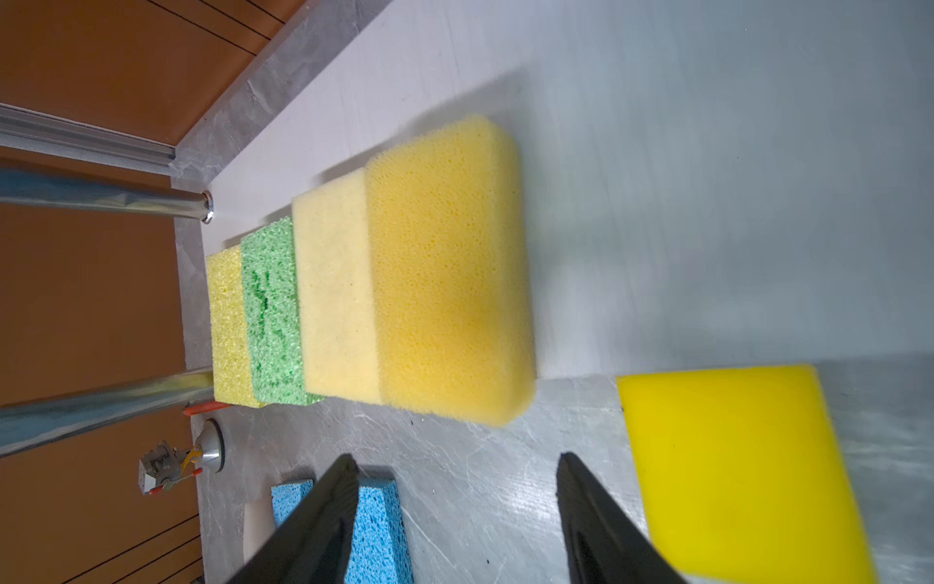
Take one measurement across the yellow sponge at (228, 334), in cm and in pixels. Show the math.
Actual size ≈ 12.1 cm
Edge pixels: (216, 253), (239, 404)
Size in the image = √((239 − 216)² + (404 − 253)²) = 153 px
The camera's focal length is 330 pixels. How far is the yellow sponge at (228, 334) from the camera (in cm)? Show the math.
Distance from the camera = focal length × actual size ÷ size in the image = 330 × 12.1 ÷ 153 = 26.1 cm
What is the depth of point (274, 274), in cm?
22.2
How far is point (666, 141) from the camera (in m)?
0.112
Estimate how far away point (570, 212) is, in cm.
13.1
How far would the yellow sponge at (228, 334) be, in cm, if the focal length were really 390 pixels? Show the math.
Distance from the camera = focal length × actual size ÷ size in the image = 390 × 12.1 ÷ 153 = 30.8 cm
